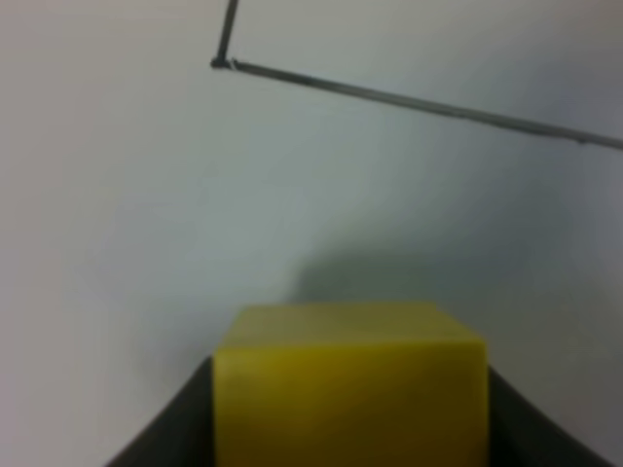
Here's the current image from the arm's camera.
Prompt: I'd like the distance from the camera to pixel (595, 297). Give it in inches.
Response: Approx. 5.6 inches.

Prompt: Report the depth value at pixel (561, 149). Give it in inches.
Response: Approx. 5.7 inches.

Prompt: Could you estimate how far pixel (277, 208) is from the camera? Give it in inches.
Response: Approx. 6.2 inches.

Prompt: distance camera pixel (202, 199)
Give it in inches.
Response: Approx. 6.3 inches.

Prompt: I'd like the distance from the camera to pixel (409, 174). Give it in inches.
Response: Approx. 6.0 inches.

